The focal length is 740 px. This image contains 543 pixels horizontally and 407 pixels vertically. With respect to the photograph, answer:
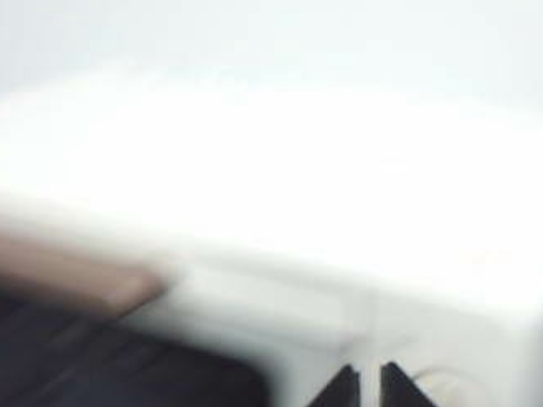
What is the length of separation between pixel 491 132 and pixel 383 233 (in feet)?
0.456

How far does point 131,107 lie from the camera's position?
17.84 inches

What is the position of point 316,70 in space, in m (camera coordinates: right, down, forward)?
(0.044, -0.131, 0.730)

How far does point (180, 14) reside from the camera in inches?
30.51

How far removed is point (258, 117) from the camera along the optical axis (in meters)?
0.428

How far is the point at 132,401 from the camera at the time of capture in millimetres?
377

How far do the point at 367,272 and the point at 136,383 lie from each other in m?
0.177

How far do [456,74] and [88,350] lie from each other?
1.283ft

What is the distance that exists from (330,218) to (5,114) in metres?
0.237

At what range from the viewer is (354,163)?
353mm

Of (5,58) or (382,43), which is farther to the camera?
(5,58)

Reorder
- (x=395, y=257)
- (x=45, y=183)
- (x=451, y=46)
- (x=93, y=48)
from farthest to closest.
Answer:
1. (x=93, y=48)
2. (x=451, y=46)
3. (x=45, y=183)
4. (x=395, y=257)

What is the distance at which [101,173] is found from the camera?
0.355 metres

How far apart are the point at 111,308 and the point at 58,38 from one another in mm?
633

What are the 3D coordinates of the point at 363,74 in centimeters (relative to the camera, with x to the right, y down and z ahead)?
(8.8, -12.4, 70.8)

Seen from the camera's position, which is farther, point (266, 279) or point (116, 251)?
point (116, 251)

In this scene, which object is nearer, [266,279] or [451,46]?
[266,279]

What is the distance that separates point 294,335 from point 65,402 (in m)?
0.217

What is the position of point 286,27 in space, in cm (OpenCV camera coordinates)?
(1.5, -17.2, 72.8)

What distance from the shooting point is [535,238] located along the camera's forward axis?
0.273 m

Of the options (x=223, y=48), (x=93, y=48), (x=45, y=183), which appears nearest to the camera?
(x=45, y=183)

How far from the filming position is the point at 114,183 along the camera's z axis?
1.119 feet

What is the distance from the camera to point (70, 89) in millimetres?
495
